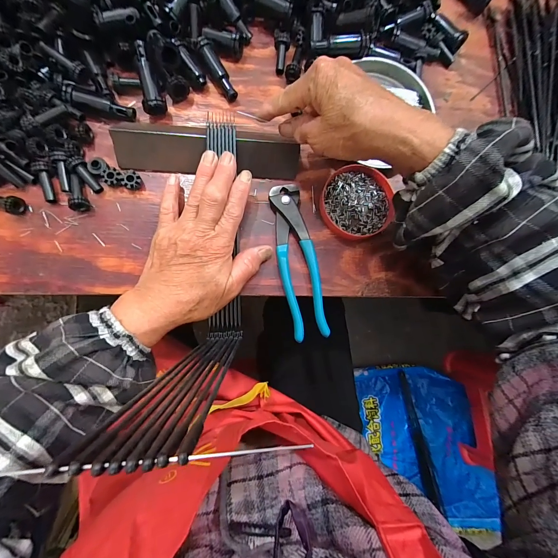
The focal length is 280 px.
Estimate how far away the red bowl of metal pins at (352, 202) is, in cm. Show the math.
Opposite edges: (356, 163), (356, 240)
Real size across the view ≈ 8.6 cm
Size in pixels = 240 − 163 = 77 px
Distance from the camera = focal length × real size / size in pixels = 280 × 8.6 / 77 = 31.3 cm
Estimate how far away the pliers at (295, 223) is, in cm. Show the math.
Opposite edges: (272, 187), (302, 340)
Real size across the view ≈ 16.7 cm
Size in pixels = √((302 − 272)² + (340 − 187)²) = 156 px
Distance from the camera = focal length × real size / size in pixels = 280 × 16.7 / 156 = 30.0 cm
